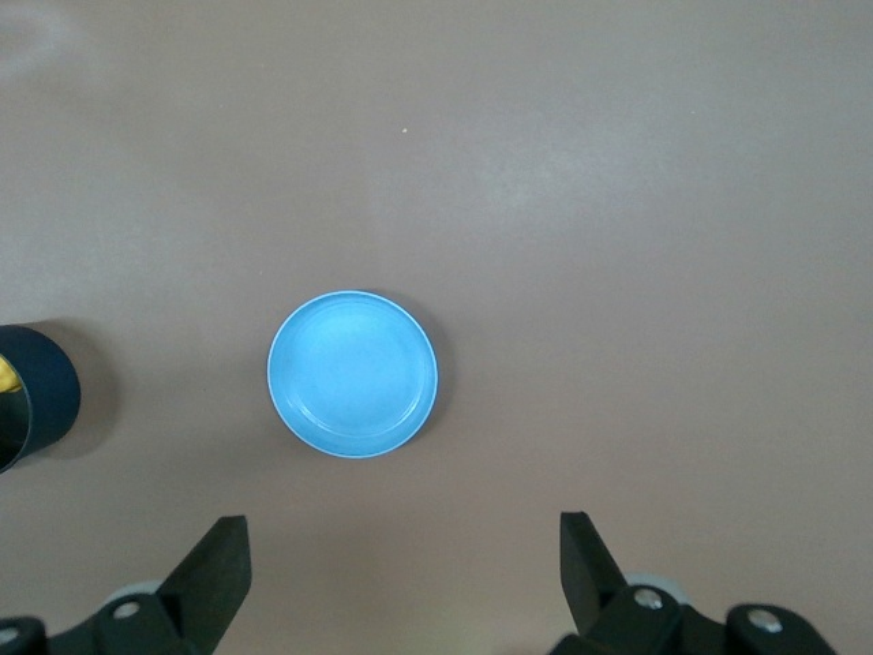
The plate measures 19.6 cm across.
